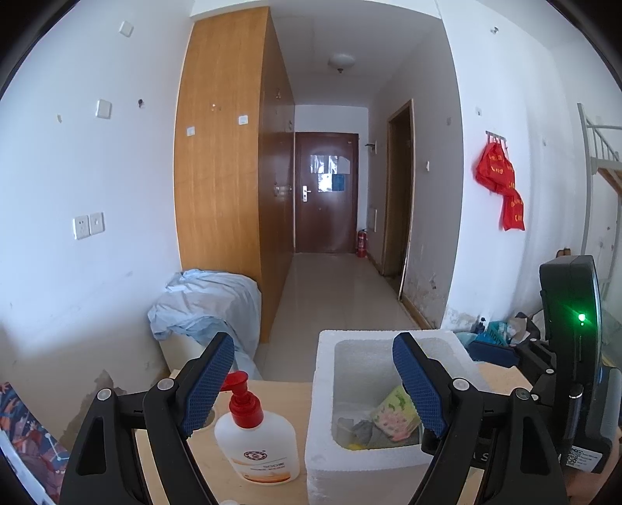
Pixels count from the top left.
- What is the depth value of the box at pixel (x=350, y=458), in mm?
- 126 mm
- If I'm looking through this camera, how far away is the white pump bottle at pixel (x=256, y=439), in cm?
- 16.5 cm
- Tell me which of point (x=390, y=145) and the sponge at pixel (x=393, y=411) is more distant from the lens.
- Point (x=390, y=145)
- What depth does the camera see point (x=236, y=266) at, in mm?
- 1490 mm
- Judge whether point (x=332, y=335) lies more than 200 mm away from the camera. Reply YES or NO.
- YES
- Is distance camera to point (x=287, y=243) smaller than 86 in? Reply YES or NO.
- NO
